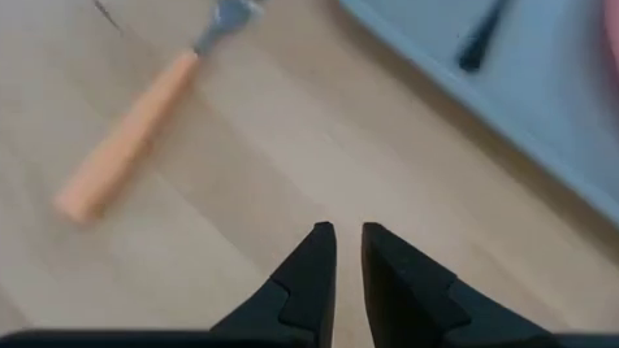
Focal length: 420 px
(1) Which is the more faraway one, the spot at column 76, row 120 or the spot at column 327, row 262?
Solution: The spot at column 76, row 120.
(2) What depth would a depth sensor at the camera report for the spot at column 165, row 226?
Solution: Approx. 227 mm.
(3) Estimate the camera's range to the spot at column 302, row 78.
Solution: Approx. 256 mm.
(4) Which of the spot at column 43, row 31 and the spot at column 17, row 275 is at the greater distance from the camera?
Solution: The spot at column 43, row 31.
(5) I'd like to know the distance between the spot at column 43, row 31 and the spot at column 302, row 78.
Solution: Approx. 158 mm.
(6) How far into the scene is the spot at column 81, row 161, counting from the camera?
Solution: Approx. 232 mm.
